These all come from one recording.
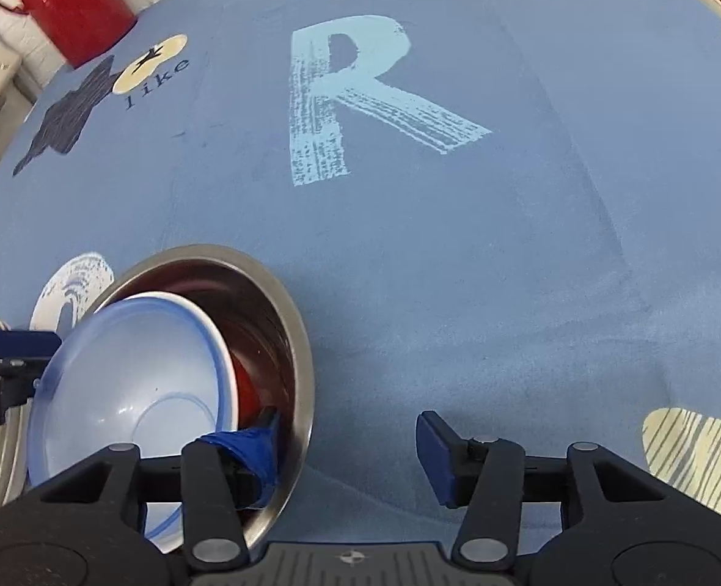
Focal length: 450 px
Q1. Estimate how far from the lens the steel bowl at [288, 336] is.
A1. 14.6 centimetres

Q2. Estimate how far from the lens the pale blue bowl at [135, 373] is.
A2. 15.8 centimetres

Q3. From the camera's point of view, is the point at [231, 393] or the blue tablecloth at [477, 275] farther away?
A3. the blue tablecloth at [477, 275]

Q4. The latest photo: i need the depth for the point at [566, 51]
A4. 25.4 centimetres

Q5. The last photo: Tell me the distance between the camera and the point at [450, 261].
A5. 20.8 centimetres

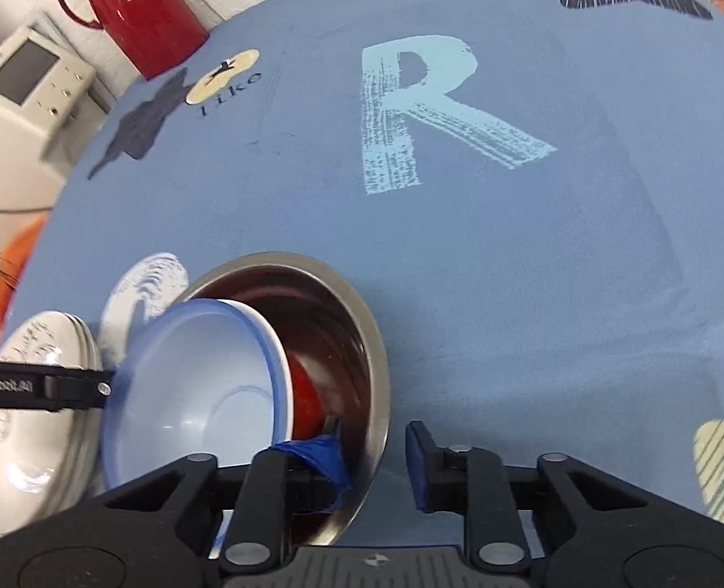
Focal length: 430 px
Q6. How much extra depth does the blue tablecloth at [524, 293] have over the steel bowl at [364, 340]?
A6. 5.0 centimetres

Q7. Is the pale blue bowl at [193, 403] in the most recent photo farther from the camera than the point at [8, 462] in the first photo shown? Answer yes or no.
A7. no

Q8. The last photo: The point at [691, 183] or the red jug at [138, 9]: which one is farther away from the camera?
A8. the red jug at [138, 9]

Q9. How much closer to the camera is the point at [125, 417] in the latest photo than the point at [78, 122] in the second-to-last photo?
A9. 29.1 centimetres

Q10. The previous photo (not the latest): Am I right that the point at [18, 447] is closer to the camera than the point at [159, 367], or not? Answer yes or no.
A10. no

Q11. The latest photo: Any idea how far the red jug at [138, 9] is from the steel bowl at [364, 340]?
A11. 71.5 centimetres

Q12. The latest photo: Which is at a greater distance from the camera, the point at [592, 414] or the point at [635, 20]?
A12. the point at [635, 20]

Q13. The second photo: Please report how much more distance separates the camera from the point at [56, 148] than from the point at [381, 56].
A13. 29.5 centimetres

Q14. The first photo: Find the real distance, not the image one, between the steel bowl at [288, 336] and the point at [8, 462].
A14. 20.7 centimetres

